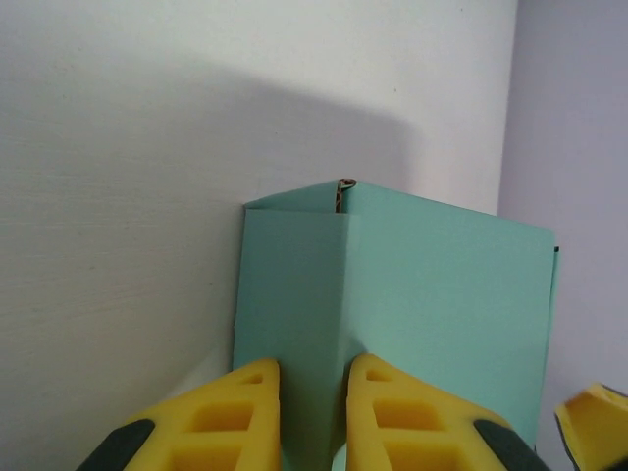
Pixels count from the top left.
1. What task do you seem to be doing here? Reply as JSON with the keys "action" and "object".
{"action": "grasping or handling", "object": "teal cardboard box"}
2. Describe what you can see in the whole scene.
A plain teal cardboard box sits against a whitish surface, with yellow gripper fingers at the bottom of the view close to one of its corners. The box casts a soft shadow on the pale surface, and a plain lavender-grey area fills the right side. Another yellow piece with a dark edge pokes in at the lower right.
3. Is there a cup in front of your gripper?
No, there is no cup in view.
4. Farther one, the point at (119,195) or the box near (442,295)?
Of the point at (119,195) and the box near (442,295), the more remote from the camera is the box near (442,295).
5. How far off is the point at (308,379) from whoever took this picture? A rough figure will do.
The image puts the point at (308,379) at a depth of 8 cm.
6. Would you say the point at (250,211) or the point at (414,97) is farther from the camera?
Seen from the camera, of the point at (250,211) and the point at (414,97) the further one is the point at (414,97).
